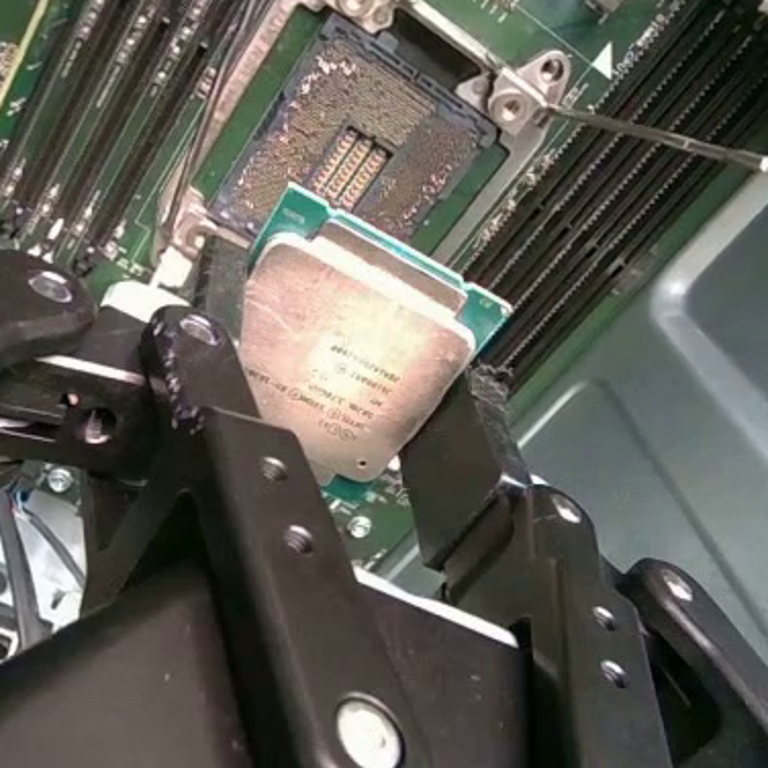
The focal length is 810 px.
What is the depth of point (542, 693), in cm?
8.3
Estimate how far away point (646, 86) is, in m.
0.199
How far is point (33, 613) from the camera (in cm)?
22.8
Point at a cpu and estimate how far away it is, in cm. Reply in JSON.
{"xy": [362, 344], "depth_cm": 14.0}
